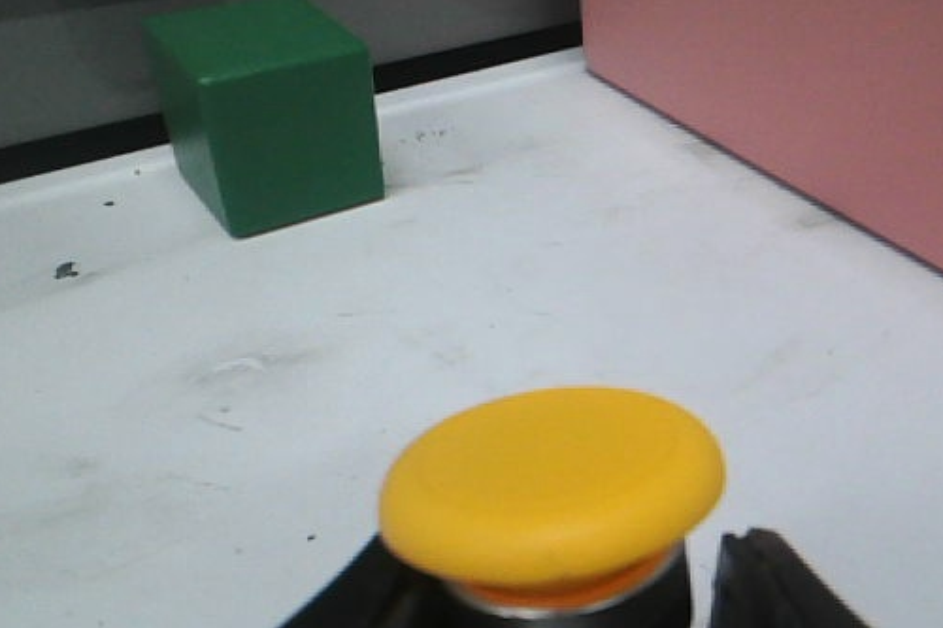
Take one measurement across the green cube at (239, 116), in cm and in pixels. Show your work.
Physical size ≈ 6.6 cm
Edges: (167, 135), (372, 84)
Size in pixels = √((372 - 167)² + (135 - 84)²) = 211 px
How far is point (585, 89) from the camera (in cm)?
36.2
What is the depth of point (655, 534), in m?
0.097
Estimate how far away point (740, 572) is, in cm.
10.8
